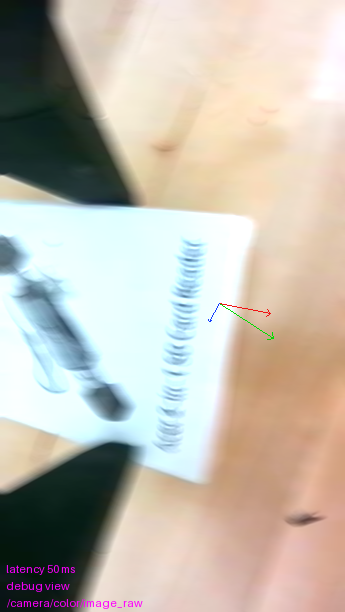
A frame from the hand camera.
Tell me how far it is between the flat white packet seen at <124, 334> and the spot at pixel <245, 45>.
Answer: 5.0 inches
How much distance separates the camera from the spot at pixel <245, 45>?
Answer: 4.9 inches
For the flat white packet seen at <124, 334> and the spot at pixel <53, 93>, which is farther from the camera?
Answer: the flat white packet seen at <124, 334>
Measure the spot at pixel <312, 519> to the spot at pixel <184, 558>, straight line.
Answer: 1.9 inches
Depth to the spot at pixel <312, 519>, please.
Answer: 4.1 inches
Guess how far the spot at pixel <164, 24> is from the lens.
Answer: 5.4 inches
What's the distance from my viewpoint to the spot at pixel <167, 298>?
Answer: 3.9 inches
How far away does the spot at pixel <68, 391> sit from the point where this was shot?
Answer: 4.5 inches
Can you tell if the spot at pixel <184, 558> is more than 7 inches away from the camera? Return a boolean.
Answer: false
